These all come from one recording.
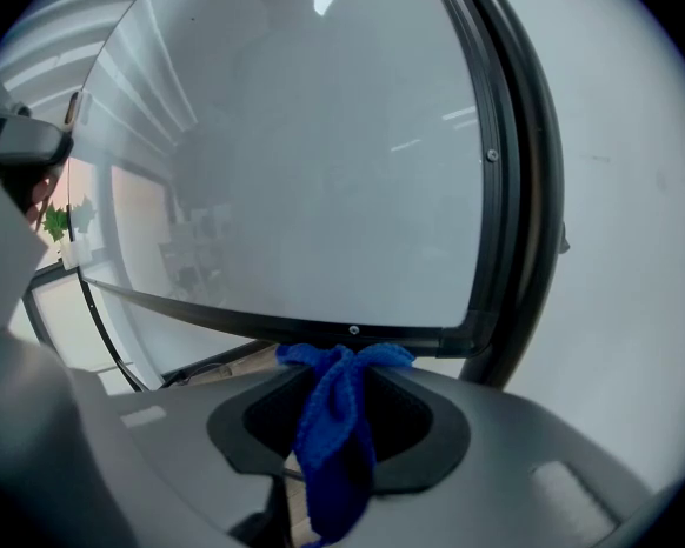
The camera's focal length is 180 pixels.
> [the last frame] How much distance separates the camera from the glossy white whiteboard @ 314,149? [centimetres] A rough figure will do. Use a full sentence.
The depth of the glossy white whiteboard @ 314,149 is 7cm.
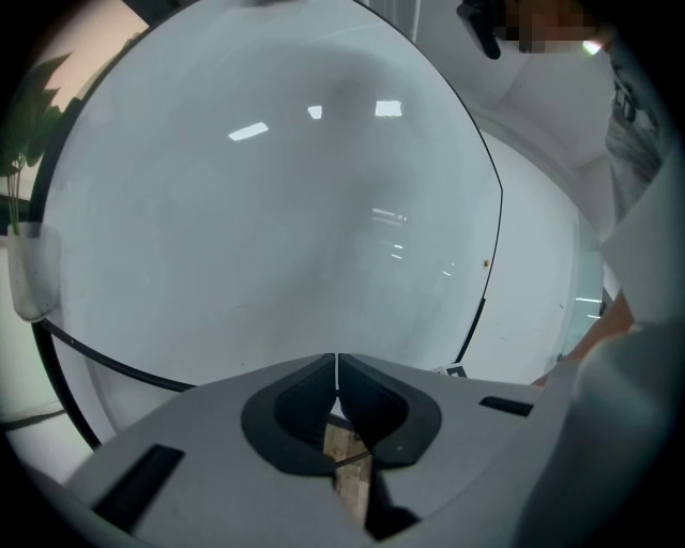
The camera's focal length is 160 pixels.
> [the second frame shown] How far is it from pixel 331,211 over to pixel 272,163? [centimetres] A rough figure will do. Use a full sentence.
distance from pixel 331,211 to pixel 272,163 is roughly 8cm
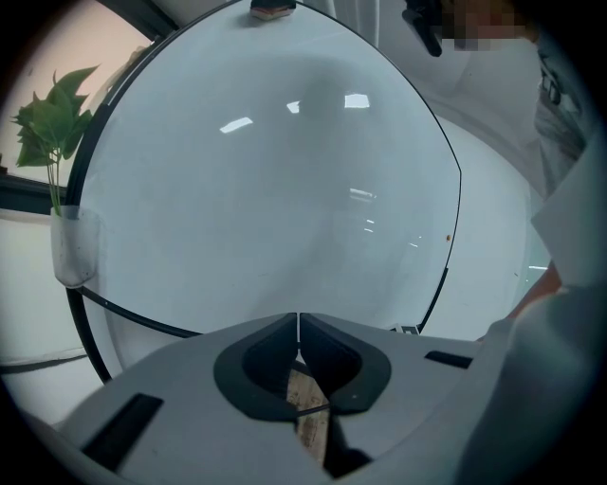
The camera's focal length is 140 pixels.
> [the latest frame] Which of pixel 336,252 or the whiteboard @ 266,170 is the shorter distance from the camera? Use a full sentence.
Looking at pixel 336,252 and the whiteboard @ 266,170, the camera sits closer to the whiteboard @ 266,170.
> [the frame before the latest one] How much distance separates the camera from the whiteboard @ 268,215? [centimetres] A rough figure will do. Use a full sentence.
From where the picture was taken, the whiteboard @ 268,215 is about 16cm away.
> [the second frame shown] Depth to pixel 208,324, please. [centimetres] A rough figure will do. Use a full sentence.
The camera is separated from pixel 208,324 by 15cm.
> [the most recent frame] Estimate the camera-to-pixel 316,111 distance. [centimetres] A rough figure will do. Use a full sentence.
The depth of pixel 316,111 is 19cm.
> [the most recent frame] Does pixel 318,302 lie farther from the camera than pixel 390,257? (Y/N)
N
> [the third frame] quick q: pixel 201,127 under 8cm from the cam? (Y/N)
N
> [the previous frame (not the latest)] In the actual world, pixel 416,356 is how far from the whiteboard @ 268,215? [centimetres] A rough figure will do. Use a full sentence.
From pixel 416,356 to the whiteboard @ 268,215 it is 44cm.
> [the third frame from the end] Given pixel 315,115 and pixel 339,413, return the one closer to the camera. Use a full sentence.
Out of pixel 315,115 and pixel 339,413, closest to the camera is pixel 315,115.
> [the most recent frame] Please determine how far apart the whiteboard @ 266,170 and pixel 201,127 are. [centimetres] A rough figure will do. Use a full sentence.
The direct distance between the whiteboard @ 266,170 and pixel 201,127 works out to 11cm.
